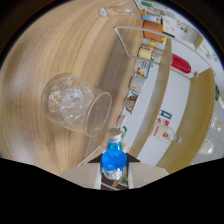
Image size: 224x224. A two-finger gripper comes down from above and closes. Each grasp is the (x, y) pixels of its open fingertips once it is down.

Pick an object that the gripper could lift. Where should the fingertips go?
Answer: [[70, 135], [93, 77]]

